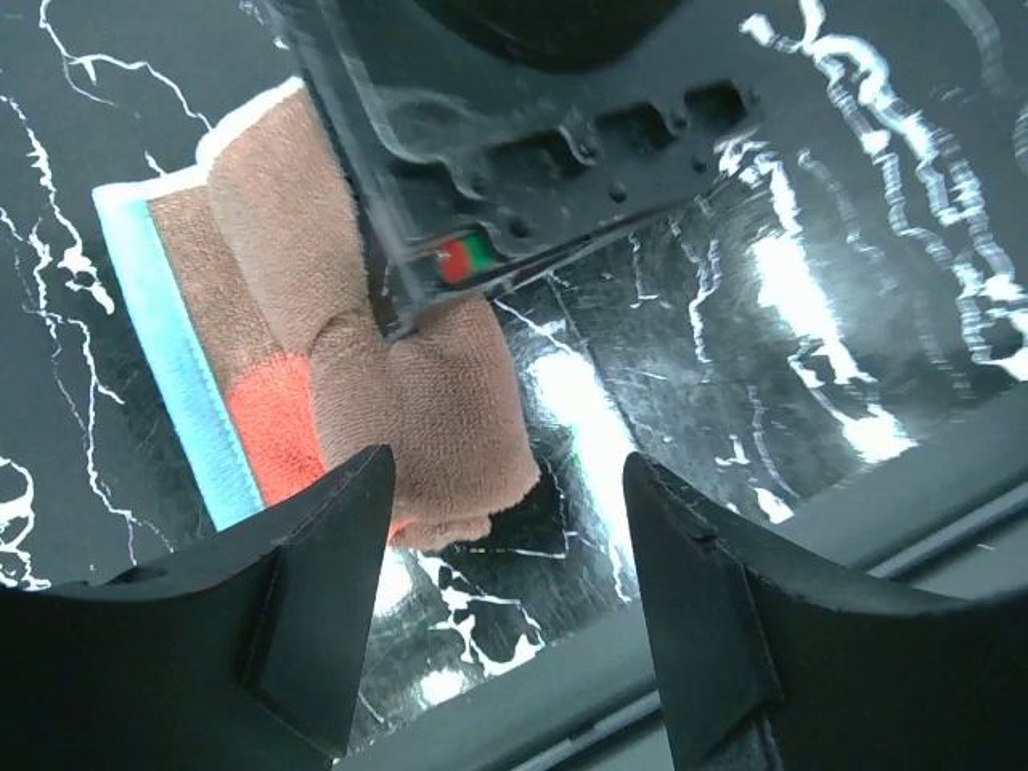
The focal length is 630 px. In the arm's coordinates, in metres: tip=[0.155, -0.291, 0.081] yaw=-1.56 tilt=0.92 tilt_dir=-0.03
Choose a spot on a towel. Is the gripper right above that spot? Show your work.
Towel: pixel (236, 256)
Where the gripper would land: (503, 464)
Gap right in the image ≈ -0.075 m
Gap up in the image ≈ 0.058 m
Image right, in the arm's axes = (cos(yaw), sin(yaw)) = (cos(-1.56), sin(-1.56)) = (0.011, -1.000)
Image up, in the arm's axes = (-sin(yaw), cos(yaw)) = (1.000, 0.011)
Move = gap right × image right + gap up × image up = -0.075 × (0.011, -1.000) + 0.058 × (1.000, 0.011) = (0.057, 0.076) m
Target = tip + move = (0.155, -0.291) + (0.057, 0.076) = (0.212, -0.215) m
Length of the move = √(0.057² + 0.076²) = 0.095 m
Lined up (within 0.02 m)? 0.095 ≥ 0.02, so no
